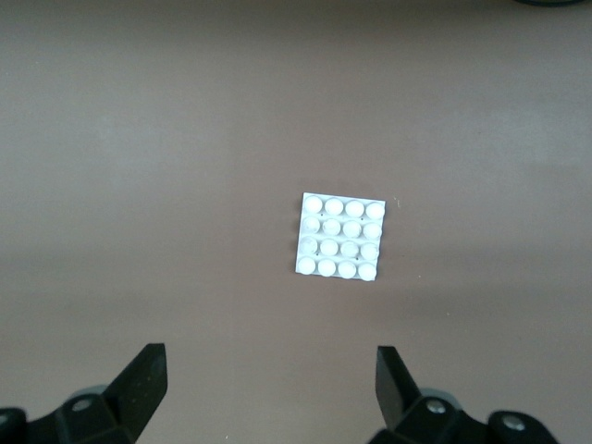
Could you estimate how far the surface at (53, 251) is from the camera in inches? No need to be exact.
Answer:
around 23 inches
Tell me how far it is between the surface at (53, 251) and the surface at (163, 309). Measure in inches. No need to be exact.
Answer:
around 8 inches
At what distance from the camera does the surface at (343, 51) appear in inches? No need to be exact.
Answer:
around 21 inches
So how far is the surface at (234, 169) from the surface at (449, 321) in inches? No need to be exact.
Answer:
around 17 inches
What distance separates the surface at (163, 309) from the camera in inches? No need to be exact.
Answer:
around 23 inches
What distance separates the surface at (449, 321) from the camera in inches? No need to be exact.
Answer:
around 23 inches
